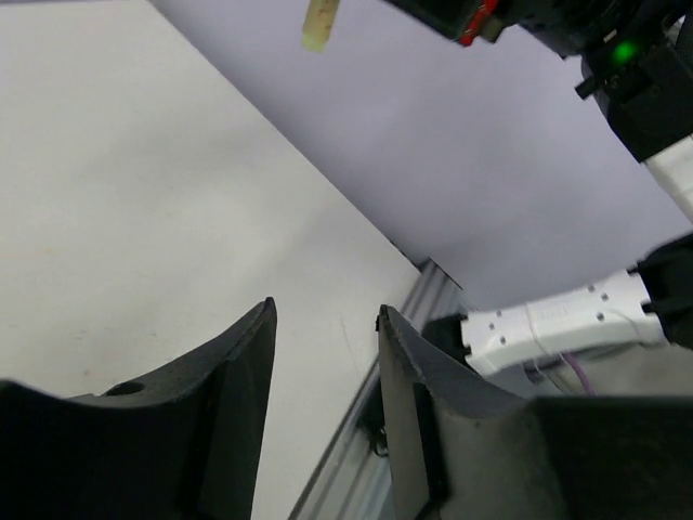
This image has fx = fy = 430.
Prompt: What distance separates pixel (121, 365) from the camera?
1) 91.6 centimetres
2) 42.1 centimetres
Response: 2

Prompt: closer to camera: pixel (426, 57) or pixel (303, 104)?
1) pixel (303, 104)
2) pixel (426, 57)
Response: 2

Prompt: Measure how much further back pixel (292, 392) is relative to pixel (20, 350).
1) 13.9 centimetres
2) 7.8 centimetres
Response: 1

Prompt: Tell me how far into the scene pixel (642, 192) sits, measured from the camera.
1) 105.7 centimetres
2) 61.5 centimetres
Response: 2

